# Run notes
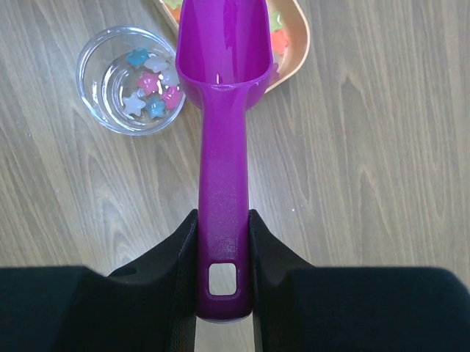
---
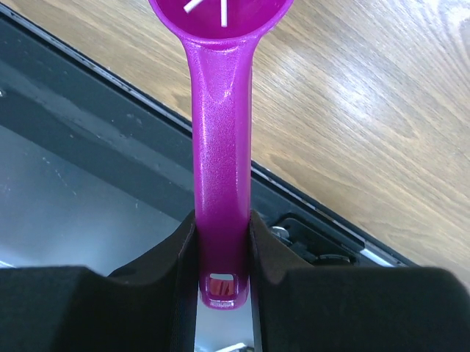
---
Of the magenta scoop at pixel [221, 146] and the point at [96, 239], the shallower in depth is the magenta scoop at pixel [221, 146].
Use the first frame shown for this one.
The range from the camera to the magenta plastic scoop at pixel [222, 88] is 15.2 cm.
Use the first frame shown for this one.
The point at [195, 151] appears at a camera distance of 29.9 cm.
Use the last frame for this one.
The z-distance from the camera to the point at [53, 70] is 26.8 cm.
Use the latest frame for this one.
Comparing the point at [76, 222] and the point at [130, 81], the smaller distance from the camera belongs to the point at [130, 81].
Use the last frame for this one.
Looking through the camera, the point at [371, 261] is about 36.8 cm away.
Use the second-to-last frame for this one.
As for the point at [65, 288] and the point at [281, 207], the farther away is the point at [281, 207].
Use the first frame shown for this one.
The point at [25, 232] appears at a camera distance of 28.4 cm.
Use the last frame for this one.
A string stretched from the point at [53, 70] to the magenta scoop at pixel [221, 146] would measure 24.7 cm.
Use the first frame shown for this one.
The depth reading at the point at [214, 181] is 12.9 cm.
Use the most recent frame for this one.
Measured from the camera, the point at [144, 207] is 37.2 cm away.
